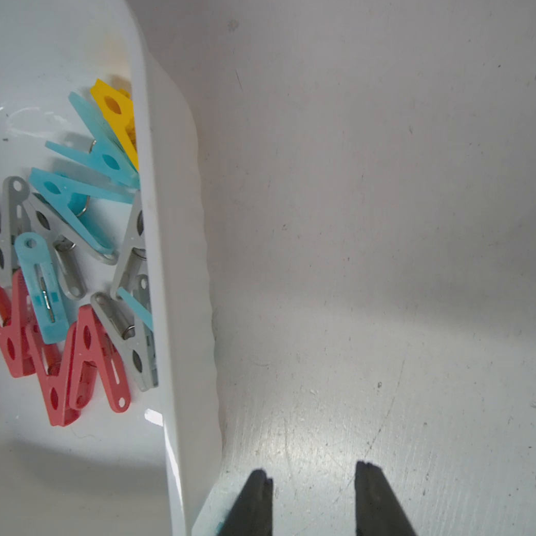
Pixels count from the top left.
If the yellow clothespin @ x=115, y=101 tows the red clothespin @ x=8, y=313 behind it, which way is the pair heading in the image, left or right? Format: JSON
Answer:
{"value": "right"}
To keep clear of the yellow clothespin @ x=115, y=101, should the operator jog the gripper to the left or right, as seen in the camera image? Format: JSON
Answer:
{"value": "right"}
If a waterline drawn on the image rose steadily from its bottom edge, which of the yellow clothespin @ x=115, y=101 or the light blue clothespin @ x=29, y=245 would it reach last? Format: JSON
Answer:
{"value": "the yellow clothespin"}
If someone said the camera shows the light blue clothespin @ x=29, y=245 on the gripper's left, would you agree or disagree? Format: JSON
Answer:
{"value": "agree"}
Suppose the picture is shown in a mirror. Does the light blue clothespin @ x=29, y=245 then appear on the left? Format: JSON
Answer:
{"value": "no"}
